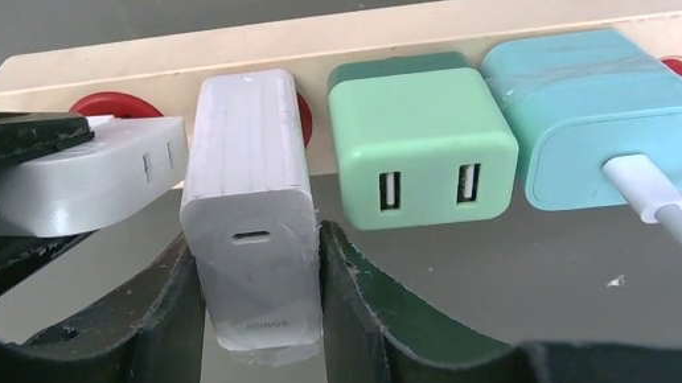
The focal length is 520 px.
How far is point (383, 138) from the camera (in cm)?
11.9
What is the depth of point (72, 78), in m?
0.155
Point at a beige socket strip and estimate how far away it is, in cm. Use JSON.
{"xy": [657, 9], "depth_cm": 14.4}
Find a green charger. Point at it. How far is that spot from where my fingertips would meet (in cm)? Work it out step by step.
Where the fingertips would meet: at (267, 233), depth ~ 14.9 cm
Green charger: at (426, 144), depth ~ 11.6 cm
Forward = object depth - fingertip depth = 11.6 - 14.9 = -3.3 cm
Right of the fingertips ~ 3.7 cm
Down from the fingertips ~ -2.4 cm
Total distance = sqrt(forward**2 + right**2 + down**2) = sqrt((-3.3)**2 + 3.7**2 + (-2.4)**2) = 5.5 cm
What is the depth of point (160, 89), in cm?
15.3
